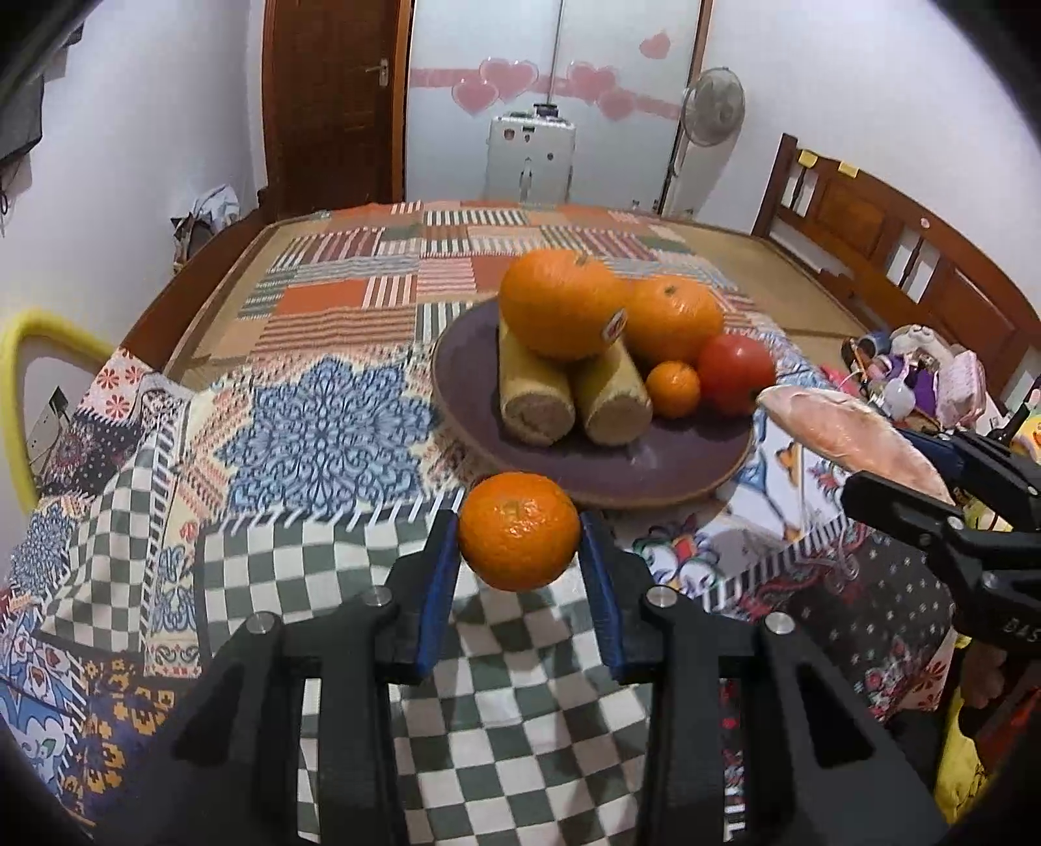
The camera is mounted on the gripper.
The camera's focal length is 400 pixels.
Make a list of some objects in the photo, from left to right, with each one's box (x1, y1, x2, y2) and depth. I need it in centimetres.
- brown plate: [432, 299, 752, 508]; 19.9 cm
- white suitcase: [485, 112, 576, 205]; 141.5 cm
- beige cylindrical food piece: [498, 318, 575, 446]; 18.6 cm
- beige cylindrical food piece: [571, 341, 653, 446]; 18.7 cm
- red tomato: [697, 334, 776, 416]; 19.3 cm

